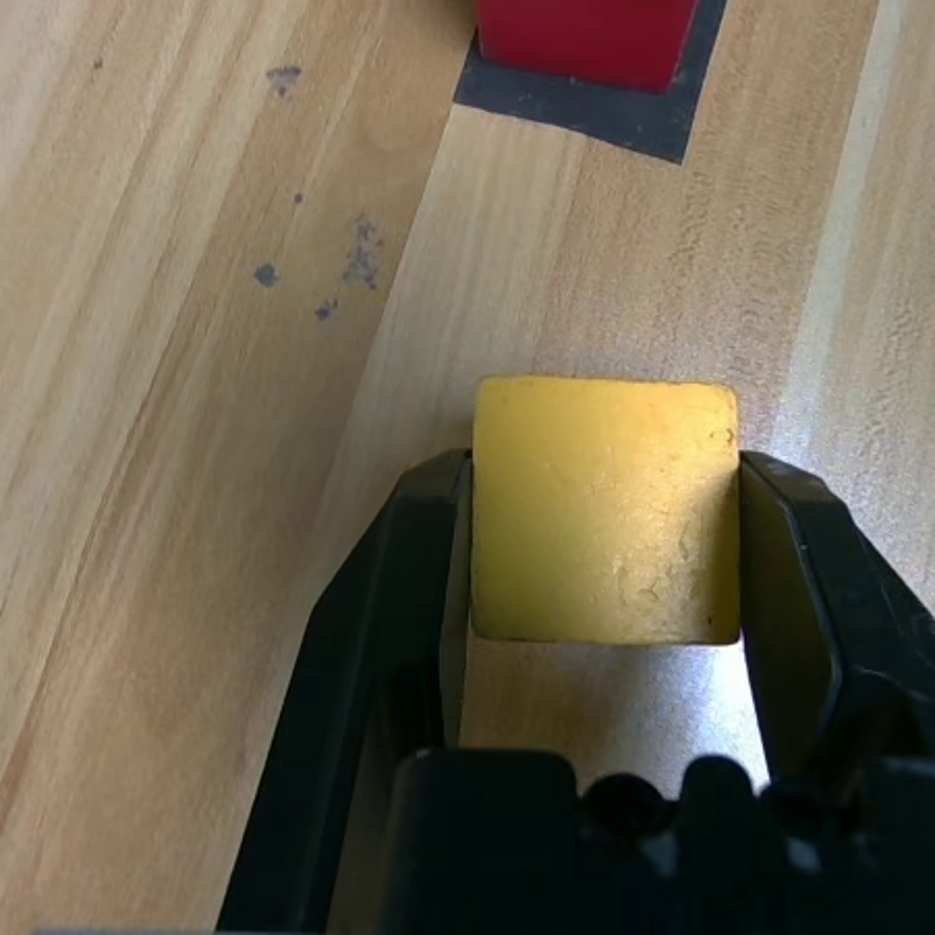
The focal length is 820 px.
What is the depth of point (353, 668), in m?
0.08
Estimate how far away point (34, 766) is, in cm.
14.7
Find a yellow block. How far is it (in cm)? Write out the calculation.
Pixel: (606, 479)
Opposite edges: (606, 380), (606, 641)
Size in pixels = 641 - 380 = 261 px
Physical size ≈ 3.7 cm
Depth = focal length × physical size / size in pixels = 820 × 3.7 / 261 = 11.6 cm
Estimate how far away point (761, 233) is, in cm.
16.4
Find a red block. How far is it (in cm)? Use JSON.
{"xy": [560, 7], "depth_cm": 14.9}
